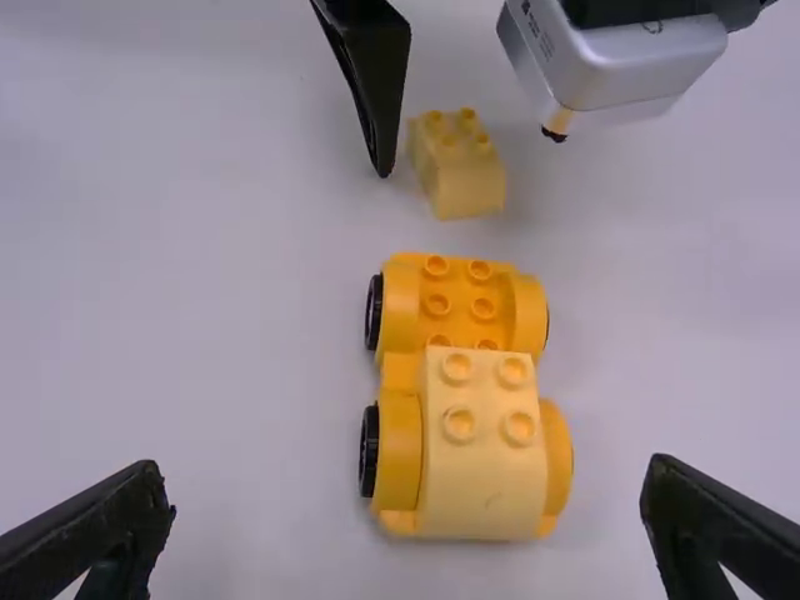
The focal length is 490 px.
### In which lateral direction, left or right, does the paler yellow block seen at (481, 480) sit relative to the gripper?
right

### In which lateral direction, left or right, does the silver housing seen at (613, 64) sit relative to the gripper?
right

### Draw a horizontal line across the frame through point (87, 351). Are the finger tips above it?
no

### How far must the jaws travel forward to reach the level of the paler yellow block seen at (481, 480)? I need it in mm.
24 millimeters

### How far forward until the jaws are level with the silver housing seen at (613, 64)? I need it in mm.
55 millimeters

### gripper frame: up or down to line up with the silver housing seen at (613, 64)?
up

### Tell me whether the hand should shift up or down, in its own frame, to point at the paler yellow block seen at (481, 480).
down

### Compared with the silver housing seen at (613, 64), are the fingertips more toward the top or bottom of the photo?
bottom

